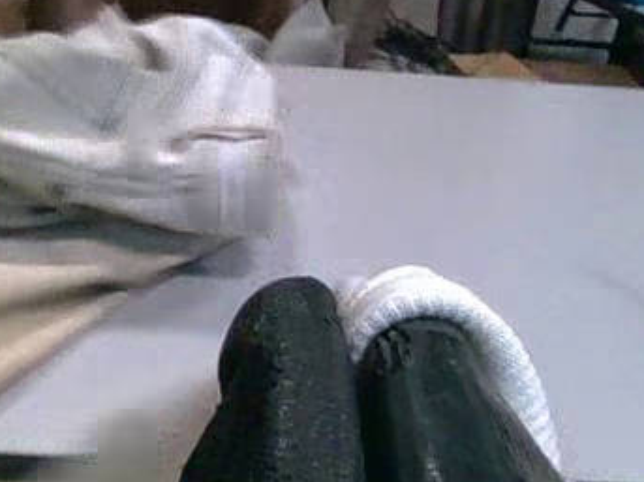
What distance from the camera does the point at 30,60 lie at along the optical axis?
411mm

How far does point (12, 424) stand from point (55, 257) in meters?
0.117

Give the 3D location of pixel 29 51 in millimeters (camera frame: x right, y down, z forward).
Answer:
(-161, -104, 415)

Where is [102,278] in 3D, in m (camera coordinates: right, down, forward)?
(-0.108, 0.019, 0.372)

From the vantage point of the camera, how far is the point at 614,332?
0.403 m

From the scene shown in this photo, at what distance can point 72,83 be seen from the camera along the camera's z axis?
1.331 feet

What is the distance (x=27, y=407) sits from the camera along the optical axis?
296 mm

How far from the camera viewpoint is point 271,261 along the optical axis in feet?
1.419

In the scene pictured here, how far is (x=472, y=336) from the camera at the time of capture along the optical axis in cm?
9.0

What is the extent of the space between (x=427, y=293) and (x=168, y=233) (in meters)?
0.342

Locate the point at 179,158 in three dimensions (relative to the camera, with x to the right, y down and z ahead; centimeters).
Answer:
(-7.3, -4.2, 38.7)

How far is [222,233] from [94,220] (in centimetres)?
7.2

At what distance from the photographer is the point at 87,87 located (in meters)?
0.407

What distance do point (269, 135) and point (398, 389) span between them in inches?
13.34

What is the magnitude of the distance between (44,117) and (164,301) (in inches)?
4.60

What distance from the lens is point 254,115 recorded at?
418 millimetres

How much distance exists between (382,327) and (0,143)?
36.1 cm

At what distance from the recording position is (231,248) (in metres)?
0.440
